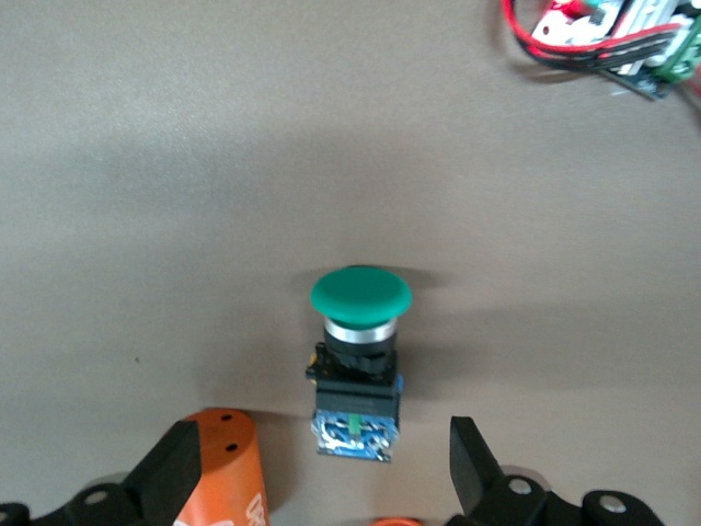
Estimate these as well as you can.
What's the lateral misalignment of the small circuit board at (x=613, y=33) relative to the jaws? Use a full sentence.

Relative to the jaws, the side-to-side position of the small circuit board at (x=613, y=33) is 9.2 centimetres to the right.

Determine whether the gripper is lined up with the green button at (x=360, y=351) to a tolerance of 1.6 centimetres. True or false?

false

